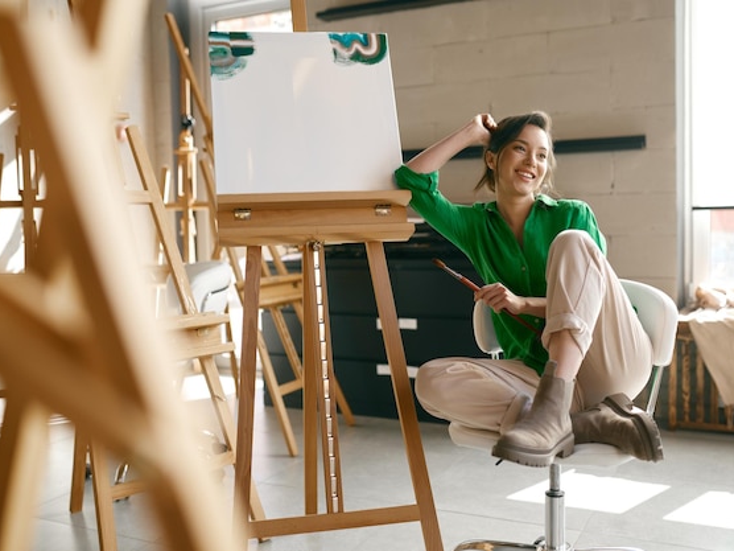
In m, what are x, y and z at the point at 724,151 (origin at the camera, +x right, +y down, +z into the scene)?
(1.56, -0.54, 3.43)

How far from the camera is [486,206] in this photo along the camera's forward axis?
214 cm

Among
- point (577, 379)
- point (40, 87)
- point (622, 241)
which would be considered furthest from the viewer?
point (622, 241)

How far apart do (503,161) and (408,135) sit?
1.86 metres

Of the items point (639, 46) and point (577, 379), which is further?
point (639, 46)

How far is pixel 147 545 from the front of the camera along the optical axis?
7.19 feet

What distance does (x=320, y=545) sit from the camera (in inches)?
87.2

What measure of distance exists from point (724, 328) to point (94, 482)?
92.7 inches

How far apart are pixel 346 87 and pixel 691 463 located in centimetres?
184

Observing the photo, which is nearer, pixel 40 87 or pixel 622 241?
pixel 40 87

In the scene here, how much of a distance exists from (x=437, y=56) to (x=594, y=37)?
0.75 meters

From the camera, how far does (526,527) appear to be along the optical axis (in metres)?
2.28

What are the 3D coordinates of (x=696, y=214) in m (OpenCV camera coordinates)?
(1.47, -0.27, 3.49)

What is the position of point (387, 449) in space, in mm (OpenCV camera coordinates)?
(80, 684, 3099)

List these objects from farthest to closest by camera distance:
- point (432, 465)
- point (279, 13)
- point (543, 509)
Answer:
1. point (279, 13)
2. point (432, 465)
3. point (543, 509)

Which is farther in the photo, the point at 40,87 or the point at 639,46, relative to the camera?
the point at 639,46

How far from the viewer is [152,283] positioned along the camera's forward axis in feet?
9.77

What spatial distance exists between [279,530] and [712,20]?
2873 millimetres

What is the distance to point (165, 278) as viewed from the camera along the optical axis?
3.00 m

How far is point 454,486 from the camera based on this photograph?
2.65m

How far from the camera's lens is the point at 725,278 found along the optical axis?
11.4ft

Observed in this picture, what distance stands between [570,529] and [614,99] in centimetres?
196

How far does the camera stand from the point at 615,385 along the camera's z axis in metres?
1.85
